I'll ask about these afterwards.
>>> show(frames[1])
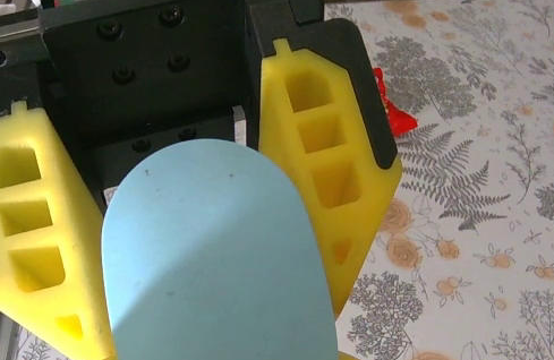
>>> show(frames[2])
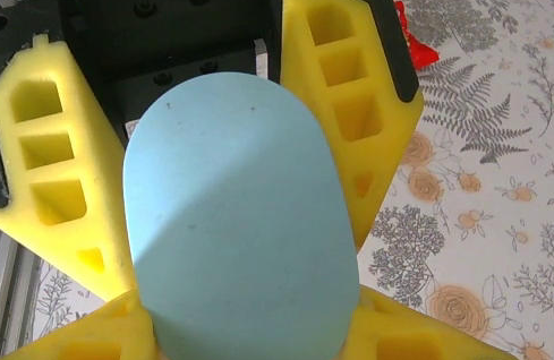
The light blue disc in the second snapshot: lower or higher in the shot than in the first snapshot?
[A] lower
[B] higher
B
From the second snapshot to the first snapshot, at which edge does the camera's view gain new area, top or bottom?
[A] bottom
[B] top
B
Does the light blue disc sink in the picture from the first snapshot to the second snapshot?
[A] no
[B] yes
A
